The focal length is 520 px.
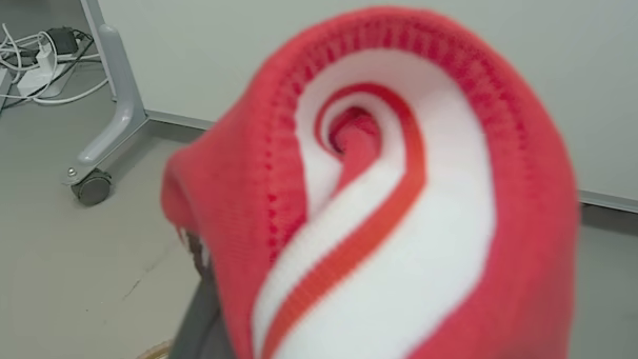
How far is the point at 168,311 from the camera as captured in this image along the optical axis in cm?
67.5

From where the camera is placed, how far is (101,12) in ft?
2.635

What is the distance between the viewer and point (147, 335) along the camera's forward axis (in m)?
0.650

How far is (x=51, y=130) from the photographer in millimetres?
1028

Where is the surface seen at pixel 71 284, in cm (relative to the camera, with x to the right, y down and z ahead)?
(-35.8, 15.2, 71.8)

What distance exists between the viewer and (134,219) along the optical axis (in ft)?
2.666

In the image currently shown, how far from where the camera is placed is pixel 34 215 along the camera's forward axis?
83.5 cm

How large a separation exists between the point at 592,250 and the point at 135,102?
75.9 centimetres

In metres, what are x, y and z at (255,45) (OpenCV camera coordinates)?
(-0.094, -0.194, 0.738)

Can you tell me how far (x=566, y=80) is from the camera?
60.9 centimetres

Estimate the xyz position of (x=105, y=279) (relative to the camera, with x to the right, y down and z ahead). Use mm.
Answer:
(-308, 144, 721)

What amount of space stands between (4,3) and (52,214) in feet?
4.259

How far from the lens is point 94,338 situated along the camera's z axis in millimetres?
649

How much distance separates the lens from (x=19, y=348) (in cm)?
64.3
